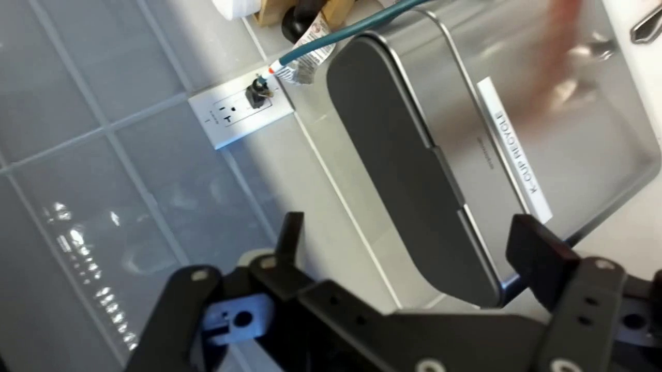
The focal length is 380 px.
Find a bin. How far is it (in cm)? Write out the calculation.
Position in the image: (398, 170)
Endpoints: (379, 196), (629, 71)
Size in the image = √((629 - 379)² + (196 - 71)²) = 280 px
True size ≈ 24.7 cm
Distance = focal length × true size / size in the image = 380 × 24.7 / 280 = 33.5 cm
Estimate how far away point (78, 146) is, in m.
0.433
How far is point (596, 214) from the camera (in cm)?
31.6
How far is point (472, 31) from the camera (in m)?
0.278
